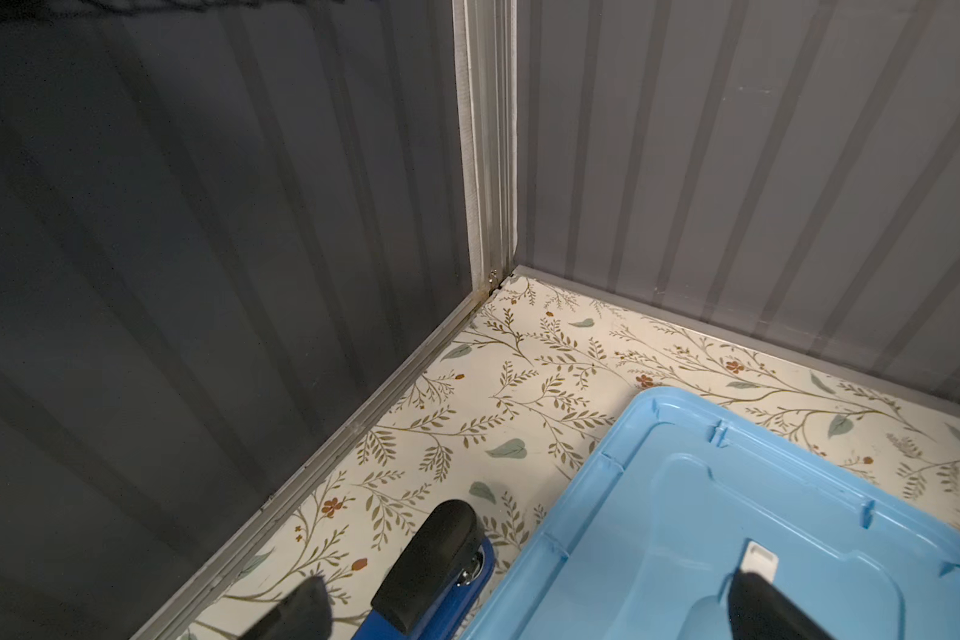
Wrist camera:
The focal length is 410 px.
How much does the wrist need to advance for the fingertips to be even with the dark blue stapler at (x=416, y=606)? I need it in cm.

6.9

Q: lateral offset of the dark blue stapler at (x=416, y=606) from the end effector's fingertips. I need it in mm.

left 54

